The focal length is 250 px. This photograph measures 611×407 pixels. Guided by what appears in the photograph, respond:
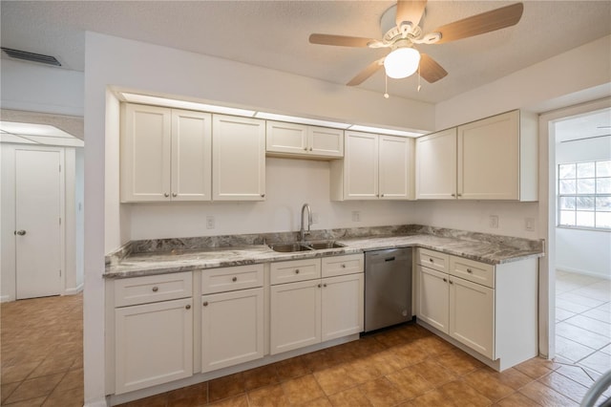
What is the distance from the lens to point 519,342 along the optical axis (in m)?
2.16

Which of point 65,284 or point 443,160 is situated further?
point 65,284

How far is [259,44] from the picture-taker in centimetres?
186

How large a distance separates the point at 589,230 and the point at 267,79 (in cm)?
590

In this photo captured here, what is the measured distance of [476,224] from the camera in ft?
9.28

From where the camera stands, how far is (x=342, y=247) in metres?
2.45

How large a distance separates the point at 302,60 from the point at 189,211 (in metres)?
1.70

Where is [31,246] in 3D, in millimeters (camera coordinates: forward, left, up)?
(3404, 3679, -572)

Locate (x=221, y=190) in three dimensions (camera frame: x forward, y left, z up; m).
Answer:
(2.25, 0.75, 0.11)

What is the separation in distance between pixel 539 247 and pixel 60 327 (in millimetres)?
4811

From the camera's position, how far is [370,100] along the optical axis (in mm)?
2613

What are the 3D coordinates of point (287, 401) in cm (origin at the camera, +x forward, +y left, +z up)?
(176, 12, -138)

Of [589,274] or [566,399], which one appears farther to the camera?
[589,274]

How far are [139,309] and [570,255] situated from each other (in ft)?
21.9

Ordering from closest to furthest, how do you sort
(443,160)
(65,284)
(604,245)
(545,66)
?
(545,66)
(443,160)
(65,284)
(604,245)

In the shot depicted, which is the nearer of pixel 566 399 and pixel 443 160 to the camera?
pixel 566 399

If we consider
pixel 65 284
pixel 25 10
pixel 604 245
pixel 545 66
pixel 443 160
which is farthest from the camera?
pixel 604 245

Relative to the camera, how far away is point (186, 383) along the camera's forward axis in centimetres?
192

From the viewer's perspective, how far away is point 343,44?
1.43 m

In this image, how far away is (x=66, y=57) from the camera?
198 centimetres

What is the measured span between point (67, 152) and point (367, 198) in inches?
163

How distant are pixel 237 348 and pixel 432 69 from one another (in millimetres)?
2452

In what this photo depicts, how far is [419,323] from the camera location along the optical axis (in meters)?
2.81
